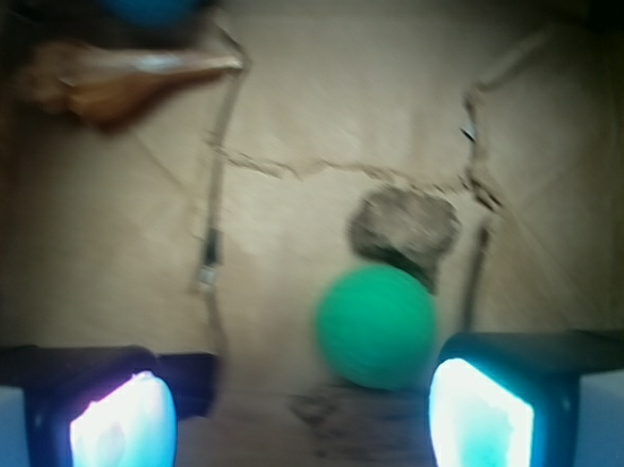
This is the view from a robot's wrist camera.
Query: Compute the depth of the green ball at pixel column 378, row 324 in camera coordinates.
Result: 10.9 cm
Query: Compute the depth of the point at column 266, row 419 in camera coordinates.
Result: 13.3 cm
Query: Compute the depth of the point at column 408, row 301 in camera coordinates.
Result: 11.1 cm
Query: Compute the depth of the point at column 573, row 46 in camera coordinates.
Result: 13.9 cm
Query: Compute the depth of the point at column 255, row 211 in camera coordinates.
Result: 14.2 cm
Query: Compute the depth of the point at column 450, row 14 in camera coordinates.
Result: 14.4 cm
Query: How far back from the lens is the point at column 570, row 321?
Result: 13.4 cm
